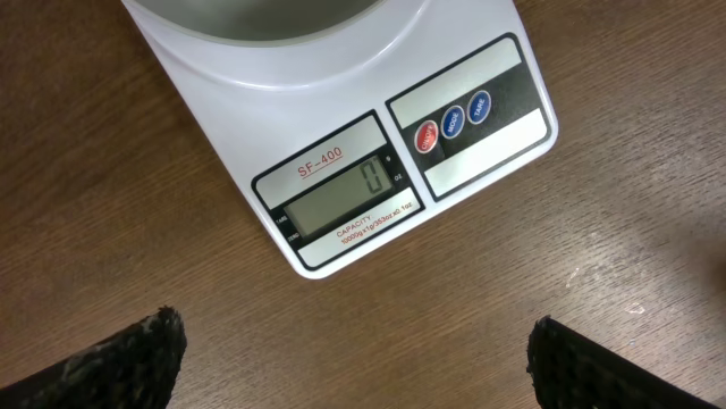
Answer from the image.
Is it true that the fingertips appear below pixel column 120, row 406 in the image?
No.

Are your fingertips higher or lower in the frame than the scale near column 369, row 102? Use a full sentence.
In the frame, the fingertips appear lower than the scale near column 369, row 102.

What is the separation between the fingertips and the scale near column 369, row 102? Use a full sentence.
The separation between the fingertips and the scale measures 111 mm.

